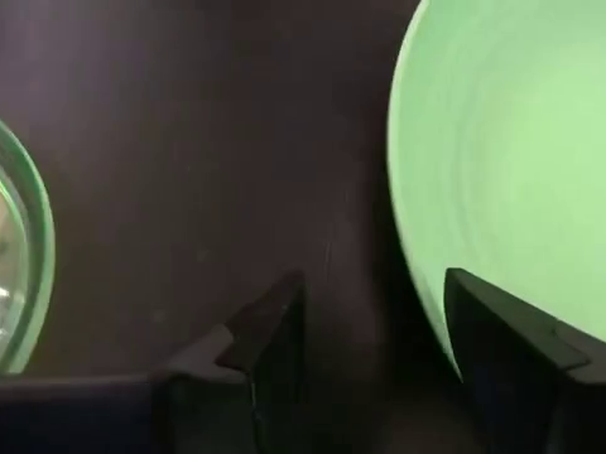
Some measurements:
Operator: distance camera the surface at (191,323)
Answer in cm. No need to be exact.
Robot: 15 cm.
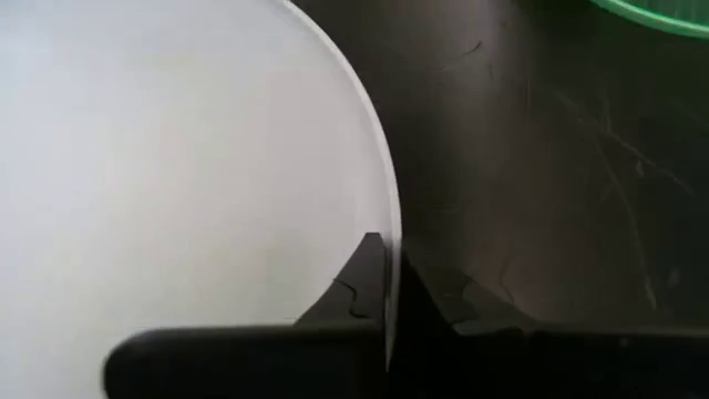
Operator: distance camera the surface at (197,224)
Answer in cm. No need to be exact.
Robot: 13 cm.
